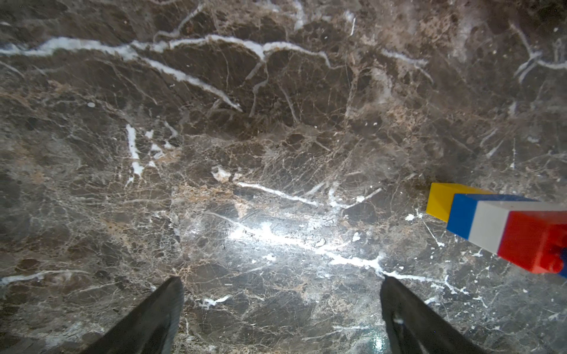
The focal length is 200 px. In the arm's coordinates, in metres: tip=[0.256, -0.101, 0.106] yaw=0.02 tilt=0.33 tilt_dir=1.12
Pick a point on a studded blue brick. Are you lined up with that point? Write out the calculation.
Studded blue brick: at (463, 207)
Where the gripper would land: (265, 214)
Gap right in the picture: about 0.161 m
Gap up in the picture: about 0.014 m
Picture right, in the arm's axes = (cos(yaw), sin(yaw)) = (cos(0.02), sin(0.02)) = (1.000, 0.020)
Picture up, in the arm's axes = (-sin(yaw), cos(yaw)) = (-0.020, 1.000)
Move = gap right * picture right + gap up * picture up = 0.161 * (1.000, 0.020) + 0.014 * (-0.020, 1.000) = (0.161, 0.017) m
Goal = tip + move = (0.256, -0.101) + (0.161, 0.017) = (0.417, -0.084) m
Distance to move = sqrt(0.161^2 + 0.017^2) = 0.162 m
Lined up (within 0.02 m)? 0.162 >= 0.02, so no
